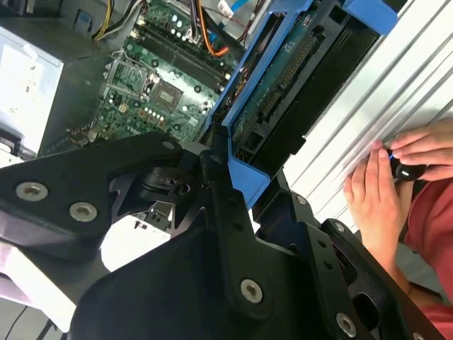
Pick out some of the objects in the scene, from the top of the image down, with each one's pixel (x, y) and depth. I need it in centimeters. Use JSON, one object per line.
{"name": "metal power supply", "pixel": [52, 78], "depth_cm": 31.0}
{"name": "green motherboard", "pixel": [165, 80], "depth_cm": 44.2}

